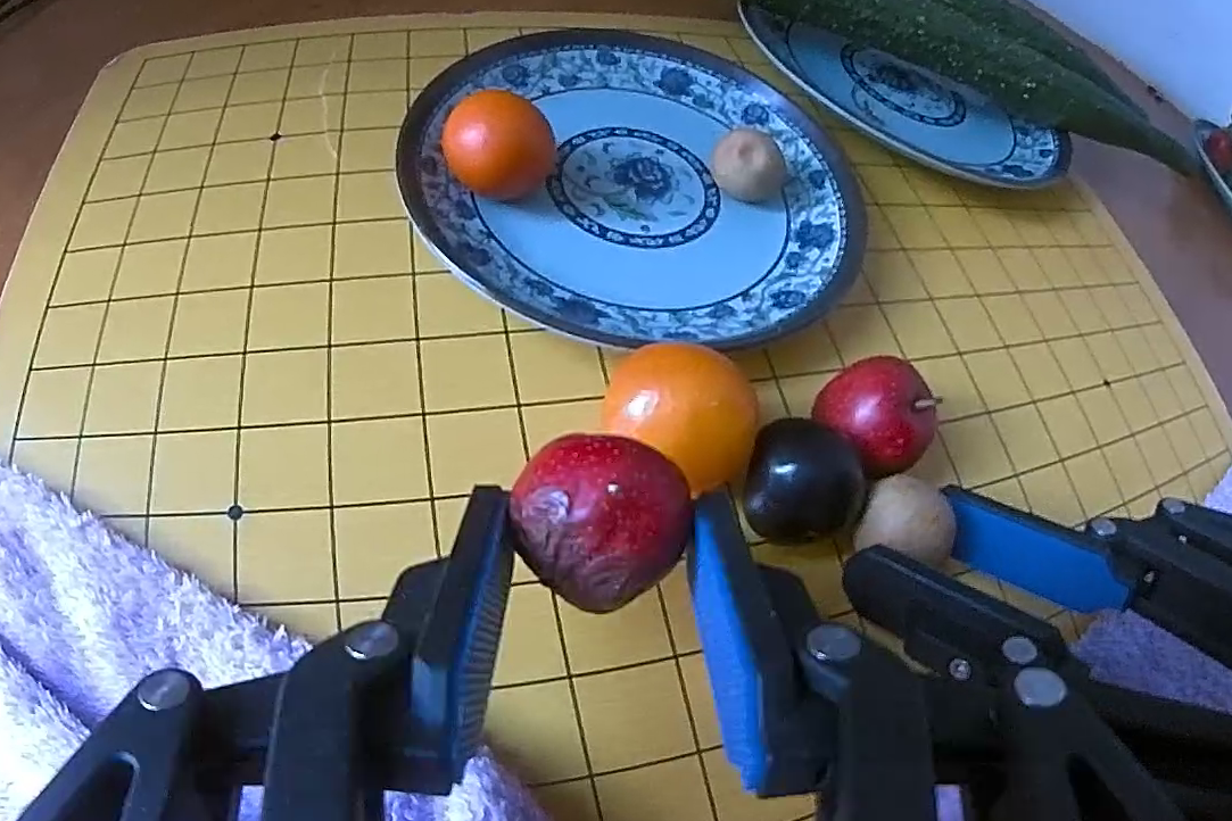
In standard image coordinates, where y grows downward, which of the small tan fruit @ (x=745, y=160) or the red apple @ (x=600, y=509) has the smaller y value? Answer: the small tan fruit
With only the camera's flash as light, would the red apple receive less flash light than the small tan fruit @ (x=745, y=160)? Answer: no
